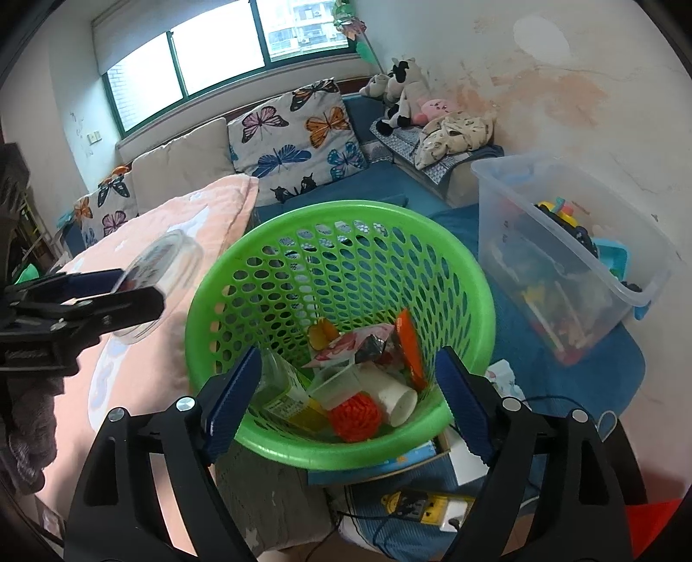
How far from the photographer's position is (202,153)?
973 mm

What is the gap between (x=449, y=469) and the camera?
12.62 inches

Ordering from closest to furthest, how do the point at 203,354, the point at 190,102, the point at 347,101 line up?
the point at 203,354
the point at 347,101
the point at 190,102

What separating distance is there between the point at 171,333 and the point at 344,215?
0.752 ft

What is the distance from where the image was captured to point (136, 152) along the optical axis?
141.9 centimetres

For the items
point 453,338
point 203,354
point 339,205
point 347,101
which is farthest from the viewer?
point 347,101

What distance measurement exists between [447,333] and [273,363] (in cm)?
17.6

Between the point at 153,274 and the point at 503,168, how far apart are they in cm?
64.0

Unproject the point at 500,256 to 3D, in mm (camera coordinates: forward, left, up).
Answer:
(503, -325, 49)

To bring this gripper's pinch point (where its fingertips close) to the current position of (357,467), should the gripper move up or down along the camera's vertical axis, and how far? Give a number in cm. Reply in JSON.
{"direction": "down", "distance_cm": 7.1}

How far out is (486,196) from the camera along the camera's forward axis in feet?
1.569

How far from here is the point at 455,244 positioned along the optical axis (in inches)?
9.20

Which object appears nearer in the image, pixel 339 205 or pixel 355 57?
pixel 339 205

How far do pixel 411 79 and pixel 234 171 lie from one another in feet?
2.896

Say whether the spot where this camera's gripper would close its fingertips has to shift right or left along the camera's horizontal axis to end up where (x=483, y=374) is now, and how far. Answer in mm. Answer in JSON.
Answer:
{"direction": "right", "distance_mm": 88}

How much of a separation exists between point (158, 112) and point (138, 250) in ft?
6.413

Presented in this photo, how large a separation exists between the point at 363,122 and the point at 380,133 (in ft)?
0.390

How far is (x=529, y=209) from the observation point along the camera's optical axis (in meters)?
0.344

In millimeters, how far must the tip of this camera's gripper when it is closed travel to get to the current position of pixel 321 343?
269

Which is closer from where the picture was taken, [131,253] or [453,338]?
[453,338]

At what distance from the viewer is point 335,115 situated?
1035mm

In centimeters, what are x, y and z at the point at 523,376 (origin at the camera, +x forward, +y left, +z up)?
(38.3, -31.7, -17.7)

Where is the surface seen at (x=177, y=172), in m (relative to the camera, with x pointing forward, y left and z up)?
(0.975, 0.792, 0.492)

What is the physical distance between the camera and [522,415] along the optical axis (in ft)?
0.205

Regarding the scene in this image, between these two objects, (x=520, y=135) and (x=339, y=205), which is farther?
(x=520, y=135)

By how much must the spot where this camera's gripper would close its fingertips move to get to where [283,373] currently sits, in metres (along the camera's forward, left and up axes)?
(0.098, 0.061, -0.050)

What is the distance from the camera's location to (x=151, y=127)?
1.354 m
